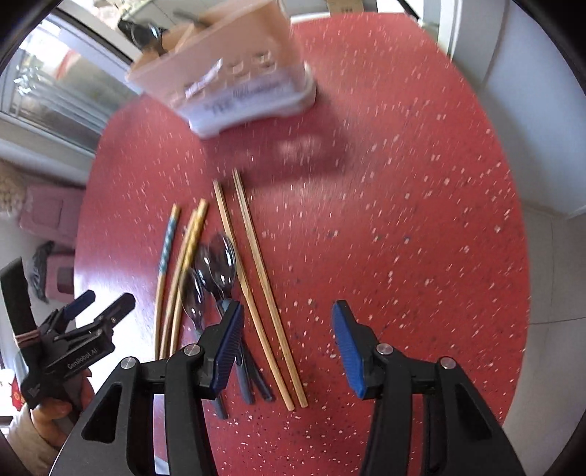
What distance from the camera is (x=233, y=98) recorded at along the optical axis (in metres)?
0.184

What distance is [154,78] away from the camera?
0.130 m

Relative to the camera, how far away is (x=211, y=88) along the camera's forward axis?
0.539ft

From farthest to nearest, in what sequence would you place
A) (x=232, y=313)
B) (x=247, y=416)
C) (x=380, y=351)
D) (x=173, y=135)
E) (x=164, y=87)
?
(x=173, y=135) > (x=247, y=416) > (x=164, y=87) > (x=232, y=313) > (x=380, y=351)

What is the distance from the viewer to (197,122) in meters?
0.215

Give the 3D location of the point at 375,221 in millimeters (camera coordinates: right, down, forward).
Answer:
(71, -24, 174)

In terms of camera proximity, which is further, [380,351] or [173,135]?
[173,135]

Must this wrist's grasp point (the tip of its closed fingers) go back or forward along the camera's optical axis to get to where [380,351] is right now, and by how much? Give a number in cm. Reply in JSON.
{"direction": "back", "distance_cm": 5.5}

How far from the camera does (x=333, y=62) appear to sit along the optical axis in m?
0.206

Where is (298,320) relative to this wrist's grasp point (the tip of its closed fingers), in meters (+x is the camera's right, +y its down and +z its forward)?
(0.008, 0.022, 0.055)

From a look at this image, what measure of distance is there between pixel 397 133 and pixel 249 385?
27.9 cm

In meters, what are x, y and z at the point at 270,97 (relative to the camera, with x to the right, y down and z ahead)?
(-0.018, -0.152, 0.187)

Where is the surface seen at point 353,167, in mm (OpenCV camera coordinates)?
(58, -74, 185)

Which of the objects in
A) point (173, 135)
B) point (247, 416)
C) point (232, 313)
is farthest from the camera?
point (173, 135)

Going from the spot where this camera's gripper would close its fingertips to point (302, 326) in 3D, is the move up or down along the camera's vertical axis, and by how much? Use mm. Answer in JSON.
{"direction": "down", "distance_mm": 27}

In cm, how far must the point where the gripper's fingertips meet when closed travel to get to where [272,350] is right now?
8.0

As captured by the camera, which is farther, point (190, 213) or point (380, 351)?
point (190, 213)

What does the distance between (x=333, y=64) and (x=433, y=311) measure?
0.292m

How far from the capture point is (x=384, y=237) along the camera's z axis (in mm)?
170

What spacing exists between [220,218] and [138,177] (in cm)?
19.8

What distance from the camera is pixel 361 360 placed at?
0.072 meters

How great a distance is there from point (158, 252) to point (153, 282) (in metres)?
0.037

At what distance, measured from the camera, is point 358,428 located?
153mm

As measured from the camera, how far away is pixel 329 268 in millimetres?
181

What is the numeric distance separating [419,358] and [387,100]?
0.812 ft

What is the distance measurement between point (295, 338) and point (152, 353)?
19.6cm
